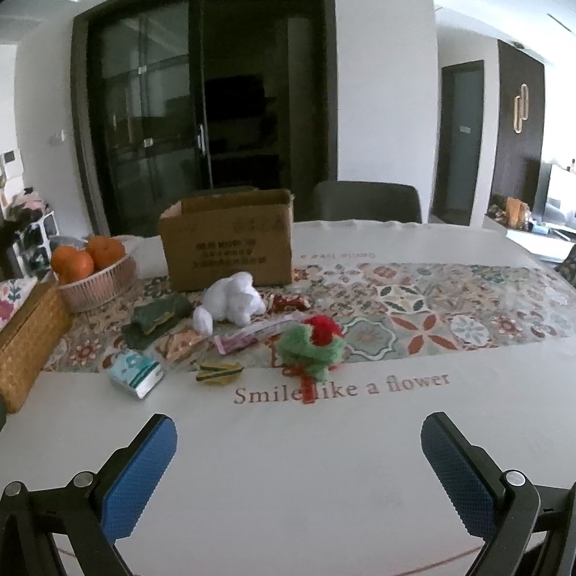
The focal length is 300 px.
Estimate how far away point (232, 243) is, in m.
0.478
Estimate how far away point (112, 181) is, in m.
1.445
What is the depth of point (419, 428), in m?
0.297
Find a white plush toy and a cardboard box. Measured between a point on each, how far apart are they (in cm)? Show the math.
White plush toy: at (234, 300), depth: about 42.9 cm
Cardboard box: at (215, 237), depth: about 46.9 cm
Gap across the image: about 12.1 cm
Depth gap = 46.9 - 42.9 = 4.0 cm
Total distance = sqrt(gap across the image^2 + depth gap^2) = sqrt(12.1^2 + 4.0^2) = 12.7 cm
